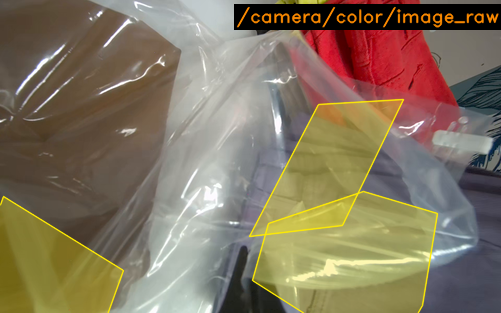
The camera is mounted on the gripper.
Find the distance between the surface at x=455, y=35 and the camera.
37.8 cm

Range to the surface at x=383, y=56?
17.3 cm

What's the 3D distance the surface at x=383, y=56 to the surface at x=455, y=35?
40.2 cm

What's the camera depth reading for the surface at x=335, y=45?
19.0 cm

